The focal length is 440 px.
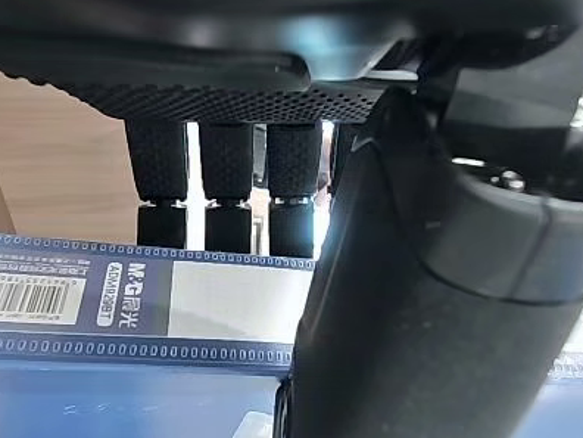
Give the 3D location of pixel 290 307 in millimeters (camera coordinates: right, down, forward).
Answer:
(0, 22, 115)

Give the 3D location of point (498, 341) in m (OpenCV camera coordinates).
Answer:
(0.027, 0.016, 0.061)

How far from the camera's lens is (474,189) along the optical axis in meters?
0.053

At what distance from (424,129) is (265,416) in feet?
0.295

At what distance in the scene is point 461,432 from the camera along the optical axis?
70 millimetres

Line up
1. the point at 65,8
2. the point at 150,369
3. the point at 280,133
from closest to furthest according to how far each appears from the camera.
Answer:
1. the point at 65,8
2. the point at 150,369
3. the point at 280,133

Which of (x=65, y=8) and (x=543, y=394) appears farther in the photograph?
(x=543, y=394)

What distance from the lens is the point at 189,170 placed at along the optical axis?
139 mm

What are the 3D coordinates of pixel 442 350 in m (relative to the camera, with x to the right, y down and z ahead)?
(0.021, 0.018, 0.063)

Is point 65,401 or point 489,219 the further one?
point 65,401

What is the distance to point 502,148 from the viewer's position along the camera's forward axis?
0.058 m

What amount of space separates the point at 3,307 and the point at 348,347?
0.291 feet

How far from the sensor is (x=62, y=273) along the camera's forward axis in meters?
0.115

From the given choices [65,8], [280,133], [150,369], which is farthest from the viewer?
[280,133]

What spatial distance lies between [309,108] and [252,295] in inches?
1.98

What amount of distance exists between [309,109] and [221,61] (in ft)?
0.180

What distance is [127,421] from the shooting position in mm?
125

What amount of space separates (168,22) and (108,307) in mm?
81

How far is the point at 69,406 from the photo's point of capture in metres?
0.119

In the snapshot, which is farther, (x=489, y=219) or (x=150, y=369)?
(x=150, y=369)

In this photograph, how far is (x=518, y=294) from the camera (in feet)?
0.188

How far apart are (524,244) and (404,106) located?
0.074 ft

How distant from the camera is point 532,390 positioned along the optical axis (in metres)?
0.067
